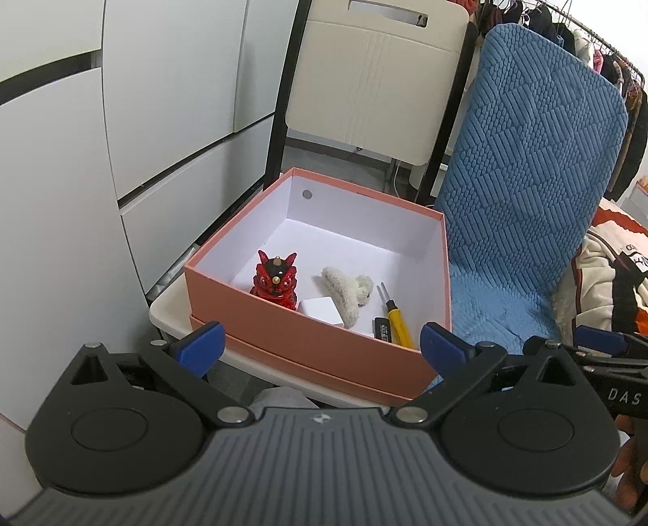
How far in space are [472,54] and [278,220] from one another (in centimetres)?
50.4

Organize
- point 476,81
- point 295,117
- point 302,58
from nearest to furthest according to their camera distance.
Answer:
point 476,81 → point 302,58 → point 295,117

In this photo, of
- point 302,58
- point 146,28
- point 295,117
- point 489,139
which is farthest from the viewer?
point 295,117

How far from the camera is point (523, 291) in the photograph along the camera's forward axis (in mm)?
591

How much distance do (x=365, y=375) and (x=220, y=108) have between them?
1.918 feet

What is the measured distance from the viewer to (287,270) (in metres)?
0.41

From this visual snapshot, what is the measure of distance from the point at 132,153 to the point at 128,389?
45.1 centimetres

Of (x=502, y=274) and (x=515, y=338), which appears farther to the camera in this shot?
(x=502, y=274)

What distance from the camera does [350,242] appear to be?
2.032 ft

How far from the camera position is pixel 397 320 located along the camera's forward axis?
0.45 m

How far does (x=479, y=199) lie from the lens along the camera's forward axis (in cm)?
52.8

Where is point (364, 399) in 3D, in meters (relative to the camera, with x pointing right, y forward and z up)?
(0.052, 0.351, -0.183)

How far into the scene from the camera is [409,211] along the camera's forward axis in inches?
22.08

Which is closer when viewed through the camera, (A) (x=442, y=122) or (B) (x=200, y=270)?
(B) (x=200, y=270)

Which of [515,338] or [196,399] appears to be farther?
[515,338]

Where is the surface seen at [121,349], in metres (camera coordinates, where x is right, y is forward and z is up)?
(-0.393, 0.475, -0.185)

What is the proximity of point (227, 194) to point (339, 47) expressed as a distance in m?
0.46

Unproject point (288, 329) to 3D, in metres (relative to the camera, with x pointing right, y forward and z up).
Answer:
(-0.037, 0.316, -0.080)

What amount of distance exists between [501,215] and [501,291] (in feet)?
0.58

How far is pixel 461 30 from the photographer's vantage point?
0.40m

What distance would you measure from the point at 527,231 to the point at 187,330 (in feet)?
2.13

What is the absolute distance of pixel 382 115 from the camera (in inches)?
20.80

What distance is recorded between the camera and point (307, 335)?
0.31 metres
